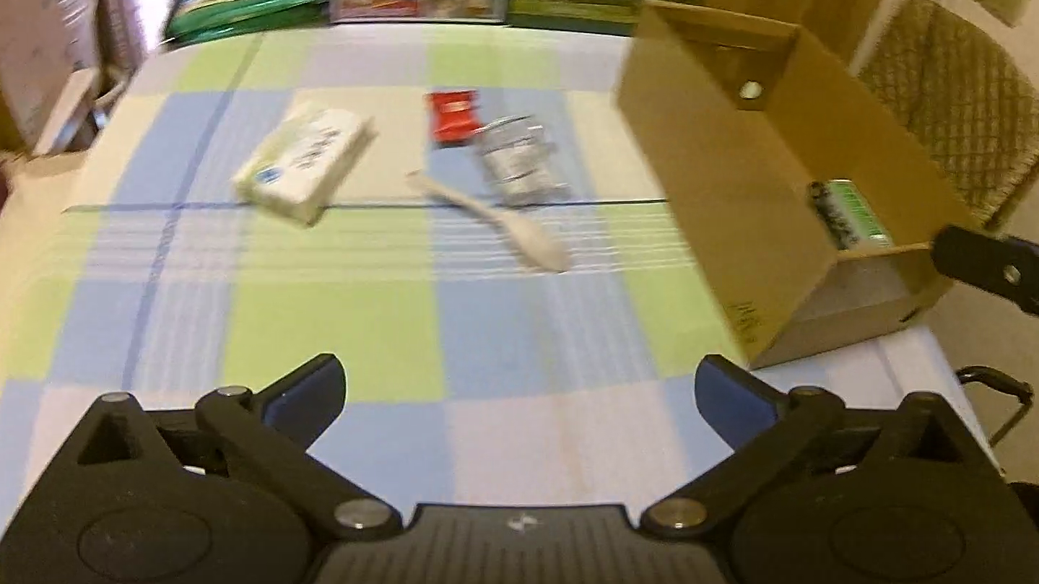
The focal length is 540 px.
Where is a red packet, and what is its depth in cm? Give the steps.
Position in the image: (454, 115)
Edges: (431, 120), (478, 117)
Apparent span = sqrt((478 - 431)**2 + (120 - 117)**2) = 47 px
Real span ~ 4.4 cm
Depth = focal length * real span / apparent span = 540 * 4.4 / 47 = 50.6 cm
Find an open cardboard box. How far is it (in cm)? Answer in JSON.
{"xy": [714, 201], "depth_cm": 40.1}
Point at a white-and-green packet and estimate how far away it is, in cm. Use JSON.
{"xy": [302, 164], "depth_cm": 40.7}
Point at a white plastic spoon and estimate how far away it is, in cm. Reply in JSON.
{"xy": [497, 219], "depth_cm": 42.1}
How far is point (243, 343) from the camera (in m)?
0.321
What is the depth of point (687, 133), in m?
0.431
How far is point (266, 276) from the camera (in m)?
0.361
